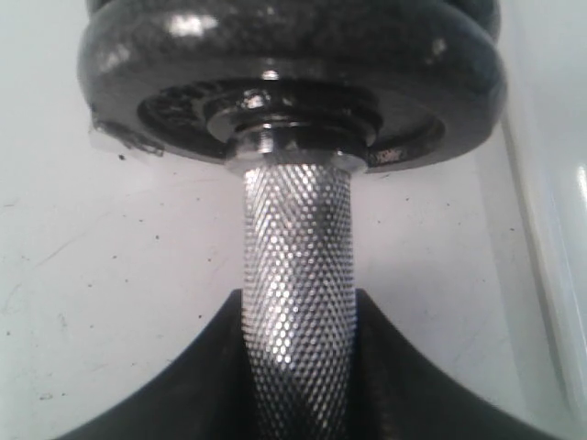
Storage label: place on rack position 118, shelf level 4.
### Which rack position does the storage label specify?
Rack position 118.

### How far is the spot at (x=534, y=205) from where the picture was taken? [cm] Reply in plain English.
The spot at (x=534, y=205) lies at roughly 20.3 cm from the camera.

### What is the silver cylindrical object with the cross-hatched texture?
It is a knurled metal bar that appears to be the handle of a dumbbell.

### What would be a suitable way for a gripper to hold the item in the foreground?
Grip it firmly around the textured section.

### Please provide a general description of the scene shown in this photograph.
The photograph is a close-up view of a textured metal cylinder extending from a glossy black rounded part. Behind it is a pale surface with small dark specks and scratches. Dark, blurred shapes appear along the lower edge of the view.

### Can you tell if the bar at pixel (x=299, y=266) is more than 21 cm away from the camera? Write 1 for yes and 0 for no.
0

